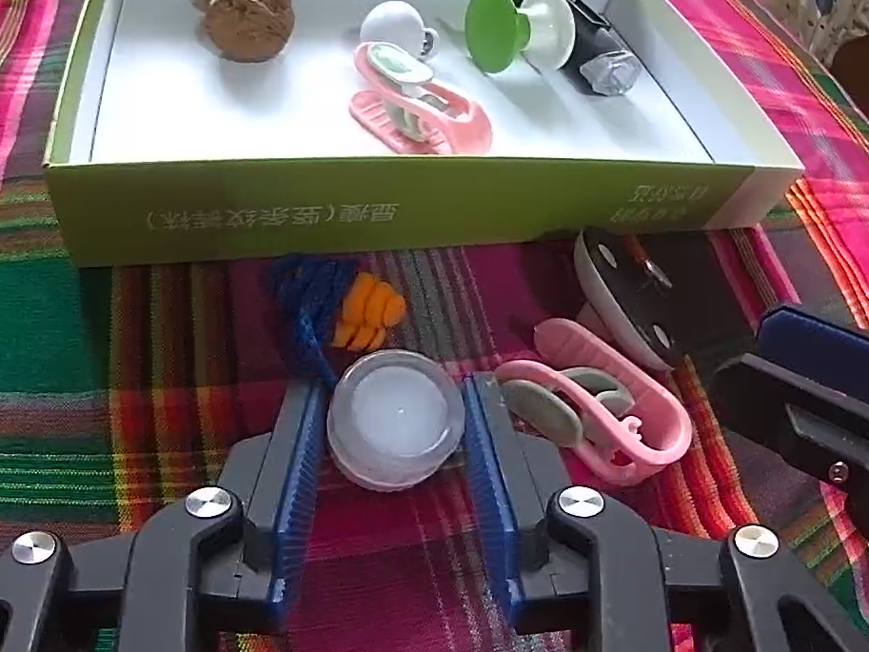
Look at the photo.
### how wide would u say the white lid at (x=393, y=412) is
Approximately 2.9 centimetres.

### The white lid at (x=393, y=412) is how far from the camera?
Approximately 11.3 centimetres.

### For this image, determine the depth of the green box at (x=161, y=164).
Approximately 11.2 centimetres.

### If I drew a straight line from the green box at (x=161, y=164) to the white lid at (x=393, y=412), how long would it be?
Approximately 6.9 centimetres.

